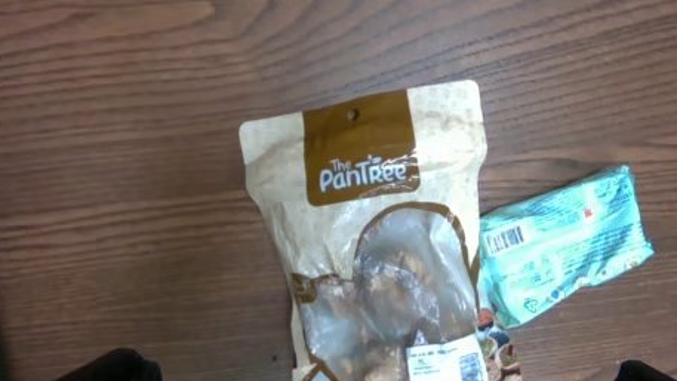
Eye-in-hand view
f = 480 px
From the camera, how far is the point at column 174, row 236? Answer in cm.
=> 32.6
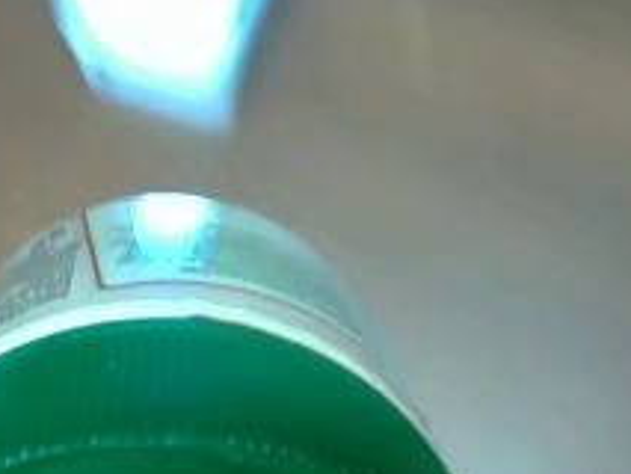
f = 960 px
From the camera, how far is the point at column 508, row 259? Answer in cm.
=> 48.0
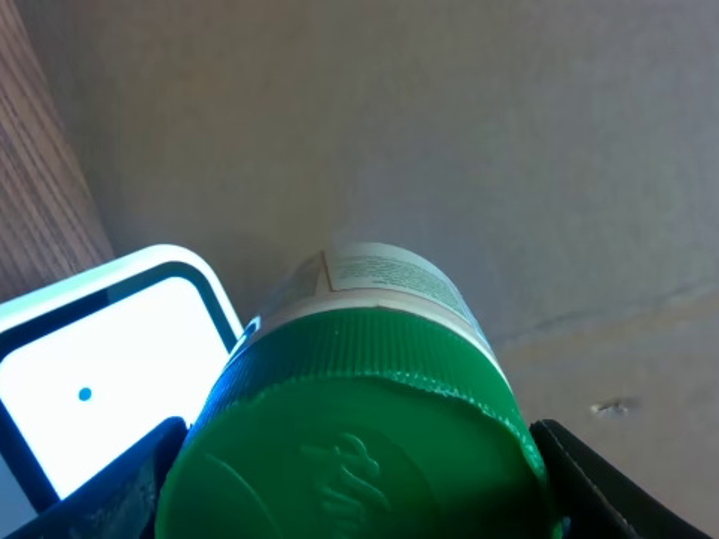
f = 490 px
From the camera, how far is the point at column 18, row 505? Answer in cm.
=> 13.1
